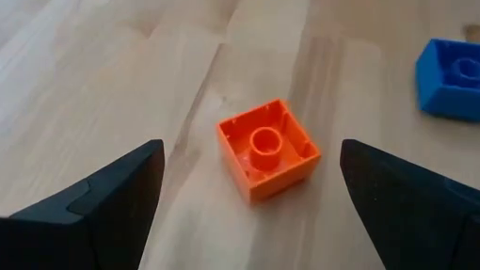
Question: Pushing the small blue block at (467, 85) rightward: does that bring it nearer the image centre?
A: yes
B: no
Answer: B

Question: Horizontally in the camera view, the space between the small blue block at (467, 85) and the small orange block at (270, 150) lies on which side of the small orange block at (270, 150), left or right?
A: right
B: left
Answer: A

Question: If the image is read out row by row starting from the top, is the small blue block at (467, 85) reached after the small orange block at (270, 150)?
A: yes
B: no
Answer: B

